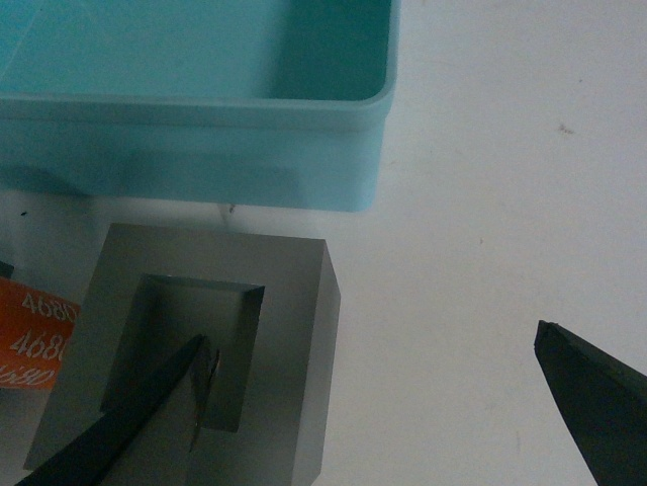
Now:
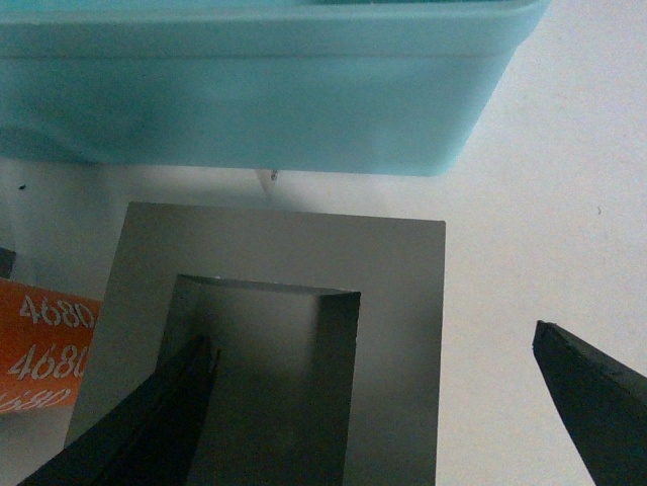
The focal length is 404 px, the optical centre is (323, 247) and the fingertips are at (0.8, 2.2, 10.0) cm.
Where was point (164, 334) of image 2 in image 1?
[128, 317]
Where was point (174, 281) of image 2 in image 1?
[138, 279]
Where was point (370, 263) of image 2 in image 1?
[273, 267]
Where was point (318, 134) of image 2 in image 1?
[257, 179]
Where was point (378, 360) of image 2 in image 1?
[272, 333]
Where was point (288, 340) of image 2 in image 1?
[218, 322]
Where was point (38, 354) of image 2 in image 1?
[33, 337]
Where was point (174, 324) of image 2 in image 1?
[136, 309]
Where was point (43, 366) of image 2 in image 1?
[36, 347]
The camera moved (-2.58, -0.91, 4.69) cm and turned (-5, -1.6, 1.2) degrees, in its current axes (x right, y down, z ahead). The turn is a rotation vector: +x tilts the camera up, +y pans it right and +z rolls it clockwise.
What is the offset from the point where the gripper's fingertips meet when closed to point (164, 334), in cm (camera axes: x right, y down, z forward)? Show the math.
Same point in image 1: (128, 317)
Lens distortion: small
Corrected for the turn = (128, 317) rotated by (5, 1.6, -1.2) degrees = (145, 284)
Parallax in y = 284 − 334 = -50 px
Pixels from centre = 284 − 247 = 37 px
Depth = (focal length × move down − pixels from centre × move ahead) / parallax = (404 × (-0.91) − 37 × 4.69) / (-50) = (-367.64 − 173.53) / (-50) = -541.17 / (-50) = 10.8 cm
Right of the camera = (x − centre x) × depth / focal length = (164 − 323) × 10.8 / 404 = -4.3 cm
Down from the camera = (y − centre y) × depth / focal length = (334 − 247) × 10.8 / 404 = 2.3 cm
From the fingertips = (right, down, depth) − fingertips = (-4.3, 2.3, 10.8) − (0.8, 2.2, 10.0) = (-5.1, 0.1, 0.8) cm
Would closing now pinch that exact spot? no
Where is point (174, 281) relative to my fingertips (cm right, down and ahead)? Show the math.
Same point in image 1: (138, 279)
Lens distortion: small
Corrected for the turn = (138, 279) rotated by (5, 1.6, -1.2) degrees = (152, 247)
Parallax in y = 247 − 281 = -34 px
Pixels from centre = 247 − 247 = 0 px
Depth = (focal length × move down − pixels from centre × move ahead) / parallax = (404 × (-0.91) − 0 × 4.69) / (-34) = (-367.64 − 0) / (-34) = -367.64 / (-34) = 10.8 cm
Right of the camera = (x − centre x) × depth / focal length = (174 − 323) × 10.8 / 404 = -4.0 cm
Down from the camera = (y − centre y) × depth / focal length = (281 − 247) × 10.8 / 404 = 0.9 cm
From the fingertips = (right, down, depth) − fingertips = (-4.0, 0.9, 10.8) − (0.8, 2.2, 10.0) = (-4.8, -1.3, 0.8) cm
Would closing now pinch that exact spot? maybe
